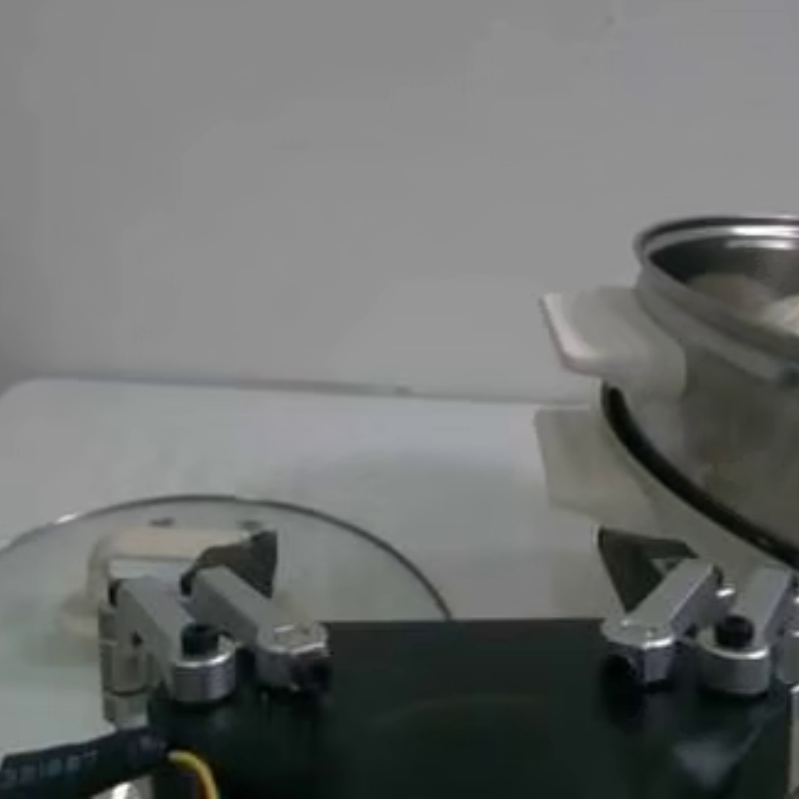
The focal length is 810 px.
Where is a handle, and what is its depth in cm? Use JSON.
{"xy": [618, 349], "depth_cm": 30.1}
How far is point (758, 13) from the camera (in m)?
0.617
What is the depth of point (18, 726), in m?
0.355
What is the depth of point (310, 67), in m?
0.616
